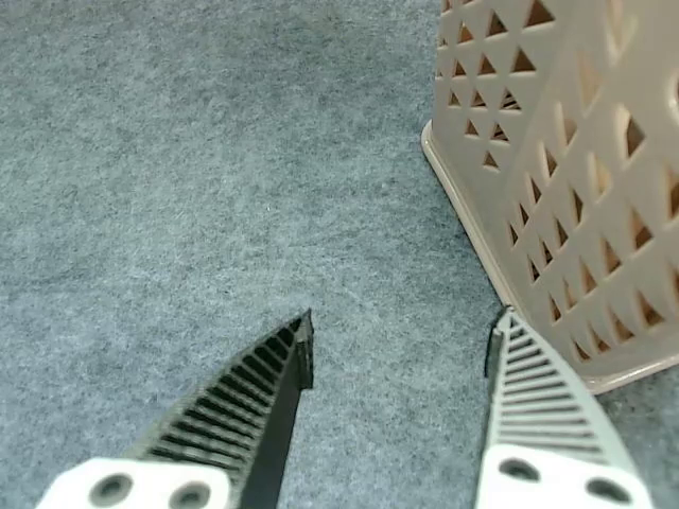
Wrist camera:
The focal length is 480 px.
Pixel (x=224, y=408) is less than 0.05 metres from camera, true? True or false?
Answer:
False.
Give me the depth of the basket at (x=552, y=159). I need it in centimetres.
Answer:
13.2
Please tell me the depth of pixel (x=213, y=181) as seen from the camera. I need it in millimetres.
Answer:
241
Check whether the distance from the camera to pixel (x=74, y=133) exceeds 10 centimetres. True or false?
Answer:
True.
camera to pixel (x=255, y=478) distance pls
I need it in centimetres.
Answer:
8.2
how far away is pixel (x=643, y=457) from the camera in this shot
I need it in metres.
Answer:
0.169
